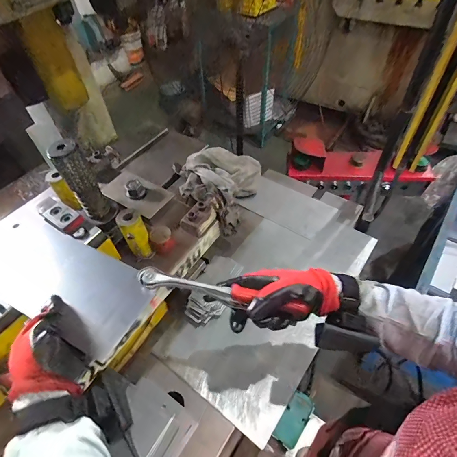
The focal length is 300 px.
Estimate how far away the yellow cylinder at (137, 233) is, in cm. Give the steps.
Endpoints: (123, 209), (147, 258)
Physical span ≈ 9.7 cm
Span in the image = √((147 - 123)² + (258 - 209)²) = 55 px
Depth = focal length · physical span / span in the image = 300 · 9.7 / 55 = 52.9 cm
